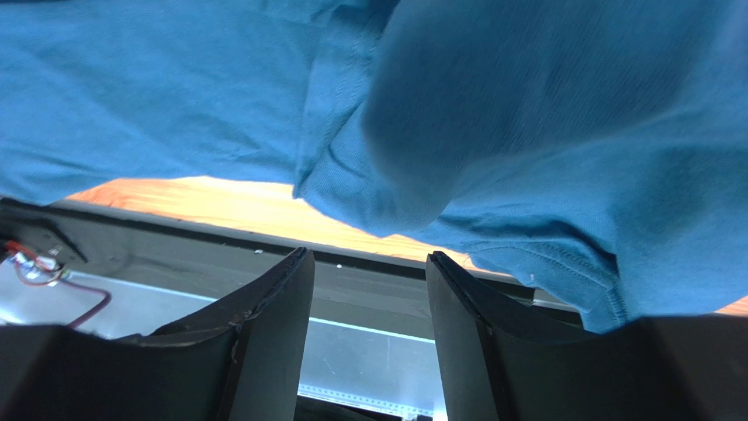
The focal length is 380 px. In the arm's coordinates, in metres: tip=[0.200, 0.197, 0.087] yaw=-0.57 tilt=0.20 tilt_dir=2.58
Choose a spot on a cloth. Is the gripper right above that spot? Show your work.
Cloth: at (515, 130)
Spot straight below the gripper: (381, 196)
Offset right in the picture: about 0.048 m
Offset up in the picture: about 0.038 m
Picture right, in the arm's axes = (cos(yaw), sin(yaw)) = (cos(-0.57), sin(-0.57)) = (0.842, -0.540)
Picture up, in the arm's axes = (-sin(yaw), cos(yaw)) = (0.540, 0.842)
Move = offset right * picture right + offset up * picture up = 0.048 * (0.842, -0.540) + 0.038 * (0.540, 0.842) = (0.061, 0.006) m
Target = tip + move = (0.200, 0.197) + (0.061, 0.006) = (0.261, 0.203) m
Distance to move = sqrt(0.061^2 + 0.006^2) = 0.061 m
Lined up (within 0.02 m)? 0.061 >= 0.02, so no
